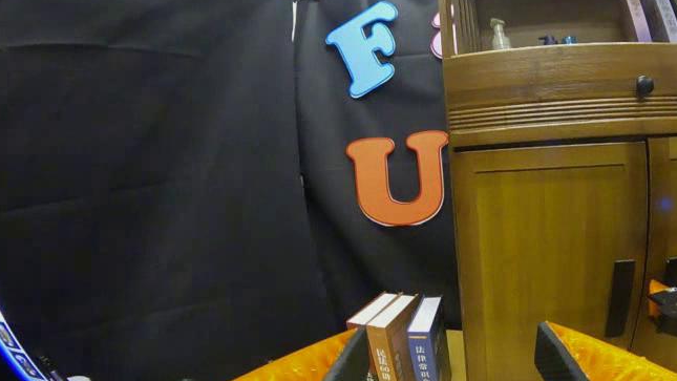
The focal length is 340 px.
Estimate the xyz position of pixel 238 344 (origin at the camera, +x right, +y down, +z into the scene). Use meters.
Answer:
(-0.315, 0.469, 0.826)

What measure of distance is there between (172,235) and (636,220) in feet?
2.999

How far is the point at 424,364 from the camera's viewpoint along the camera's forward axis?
0.515 meters

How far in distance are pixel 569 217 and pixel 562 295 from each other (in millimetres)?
138

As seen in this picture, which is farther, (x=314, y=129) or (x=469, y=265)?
(x=314, y=129)

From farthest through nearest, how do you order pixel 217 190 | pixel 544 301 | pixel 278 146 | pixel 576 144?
pixel 278 146 > pixel 217 190 > pixel 544 301 > pixel 576 144

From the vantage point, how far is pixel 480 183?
42.0cm

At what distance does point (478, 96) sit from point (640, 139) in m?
0.237

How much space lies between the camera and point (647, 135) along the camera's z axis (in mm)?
288

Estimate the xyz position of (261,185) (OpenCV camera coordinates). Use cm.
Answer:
(-22.3, -1.6, 95.1)

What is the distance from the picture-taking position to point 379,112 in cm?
98.3

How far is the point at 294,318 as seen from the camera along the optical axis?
976 mm

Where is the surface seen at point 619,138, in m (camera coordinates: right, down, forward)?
(0.350, -0.079, 0.311)

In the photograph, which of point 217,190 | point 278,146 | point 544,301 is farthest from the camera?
point 278,146

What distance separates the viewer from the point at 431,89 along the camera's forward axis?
0.901 m

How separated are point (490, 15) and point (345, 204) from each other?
750 millimetres

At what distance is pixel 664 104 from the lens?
0.265 meters

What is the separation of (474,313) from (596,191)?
27.9 cm

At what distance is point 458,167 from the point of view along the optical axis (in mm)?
433

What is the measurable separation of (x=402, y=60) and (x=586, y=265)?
825 mm

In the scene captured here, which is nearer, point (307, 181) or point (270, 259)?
point (270, 259)

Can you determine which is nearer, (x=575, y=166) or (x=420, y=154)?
(x=575, y=166)

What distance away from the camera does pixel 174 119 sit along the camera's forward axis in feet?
2.503
